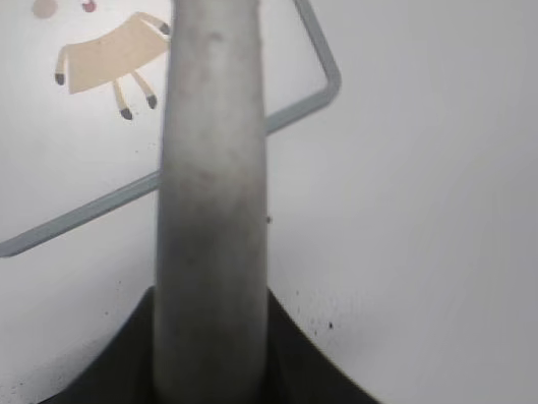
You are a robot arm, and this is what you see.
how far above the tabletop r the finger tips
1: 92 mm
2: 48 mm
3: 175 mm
3
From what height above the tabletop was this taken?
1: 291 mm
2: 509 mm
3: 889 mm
1
